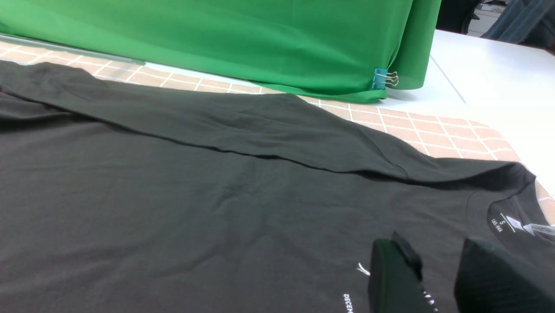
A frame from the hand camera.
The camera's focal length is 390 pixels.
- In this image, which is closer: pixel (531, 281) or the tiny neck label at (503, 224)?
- pixel (531, 281)
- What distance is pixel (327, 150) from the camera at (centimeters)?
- 45.5 cm
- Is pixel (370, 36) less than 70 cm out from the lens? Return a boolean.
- true
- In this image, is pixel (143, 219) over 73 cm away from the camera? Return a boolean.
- false
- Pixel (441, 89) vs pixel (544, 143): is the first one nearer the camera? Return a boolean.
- false
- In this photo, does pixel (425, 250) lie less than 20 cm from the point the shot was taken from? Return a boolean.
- false
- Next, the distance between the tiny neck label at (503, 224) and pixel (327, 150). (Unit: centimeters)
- 19.0 cm
